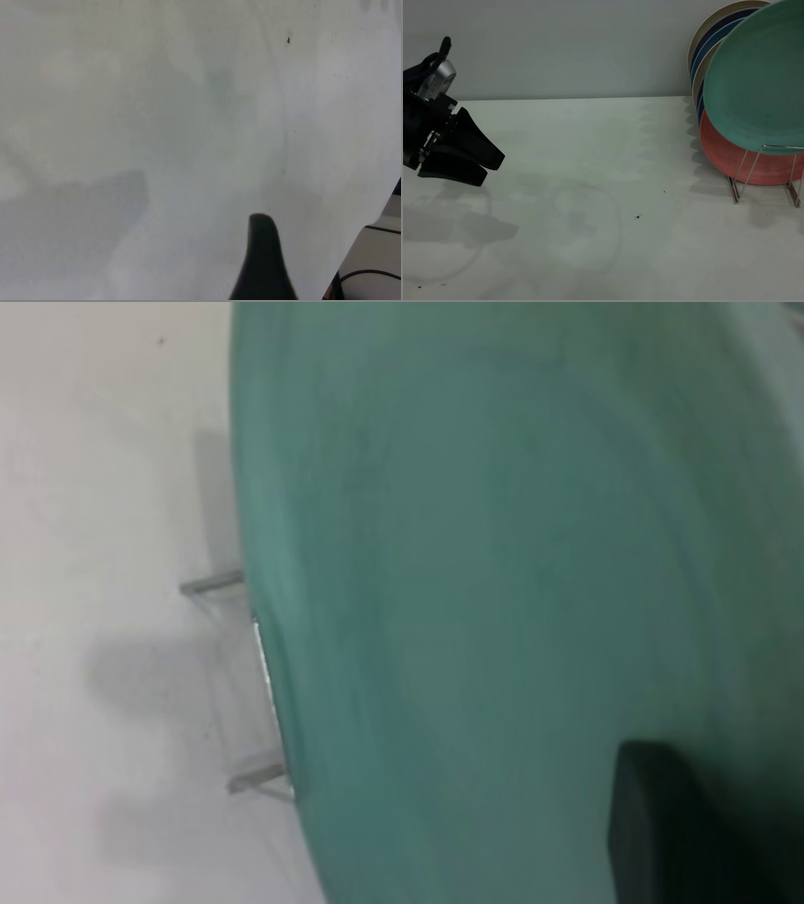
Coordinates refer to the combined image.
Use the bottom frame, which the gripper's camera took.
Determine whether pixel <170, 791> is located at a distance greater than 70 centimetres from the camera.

No

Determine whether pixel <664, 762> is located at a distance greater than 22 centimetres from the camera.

No

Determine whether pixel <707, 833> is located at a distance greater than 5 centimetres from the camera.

Yes

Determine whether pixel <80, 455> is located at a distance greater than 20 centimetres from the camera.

Yes

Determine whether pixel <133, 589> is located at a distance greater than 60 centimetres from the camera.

No

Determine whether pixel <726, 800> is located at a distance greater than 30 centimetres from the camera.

No

